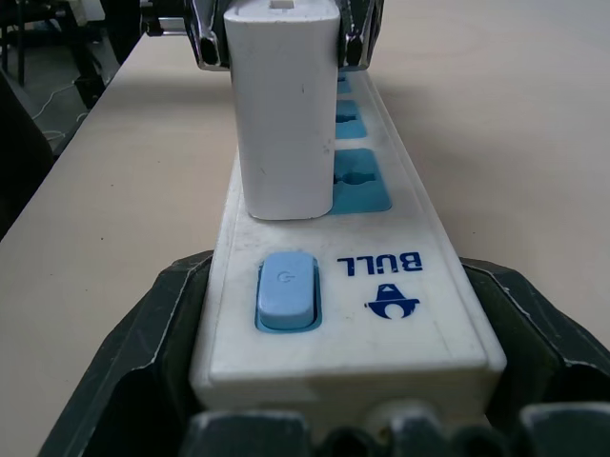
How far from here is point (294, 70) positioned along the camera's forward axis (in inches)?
2.77

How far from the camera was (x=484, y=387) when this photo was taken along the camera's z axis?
2.54 inches

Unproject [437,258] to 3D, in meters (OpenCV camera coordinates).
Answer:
(0.029, 0.006, 0.078)

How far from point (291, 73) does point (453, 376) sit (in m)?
0.061

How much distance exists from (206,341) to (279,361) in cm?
1.4

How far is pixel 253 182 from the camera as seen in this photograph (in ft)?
0.279

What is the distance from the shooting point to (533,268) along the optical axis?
128 mm

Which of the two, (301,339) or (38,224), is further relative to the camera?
(38,224)

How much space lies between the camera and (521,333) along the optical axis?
6.3 cm

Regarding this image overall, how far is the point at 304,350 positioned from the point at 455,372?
25 millimetres

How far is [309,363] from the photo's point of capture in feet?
0.208

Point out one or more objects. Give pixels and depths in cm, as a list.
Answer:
- strip (381, 315): 6.9 cm

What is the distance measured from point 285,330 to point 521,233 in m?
0.115

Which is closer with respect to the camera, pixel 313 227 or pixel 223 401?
pixel 223 401

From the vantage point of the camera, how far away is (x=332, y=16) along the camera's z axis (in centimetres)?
6.8

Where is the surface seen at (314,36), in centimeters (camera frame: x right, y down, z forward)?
(0.3, -3.5, 6.8)

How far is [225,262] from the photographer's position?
82 mm

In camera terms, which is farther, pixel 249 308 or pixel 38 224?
pixel 38 224
